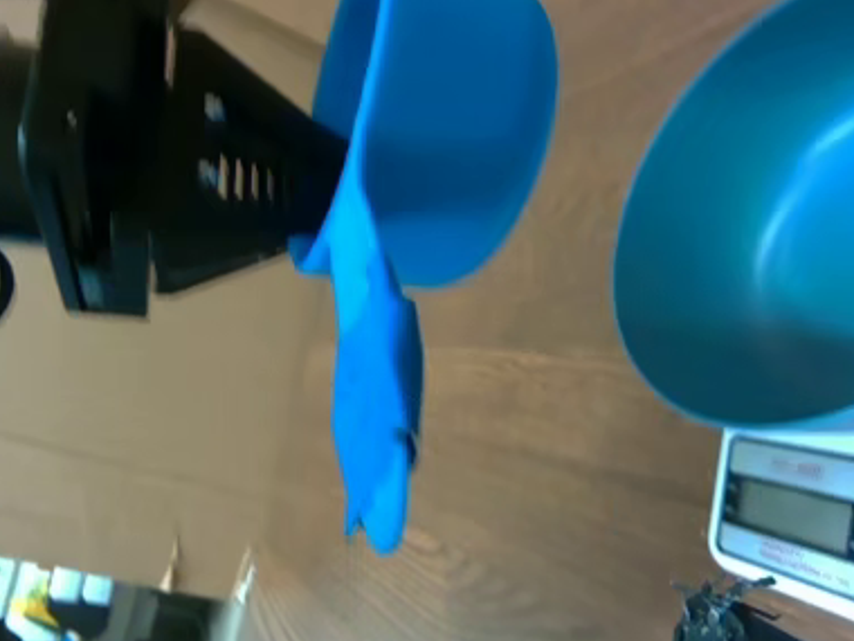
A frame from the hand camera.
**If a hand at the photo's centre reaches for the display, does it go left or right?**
Right.

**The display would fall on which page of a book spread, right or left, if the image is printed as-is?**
Right.

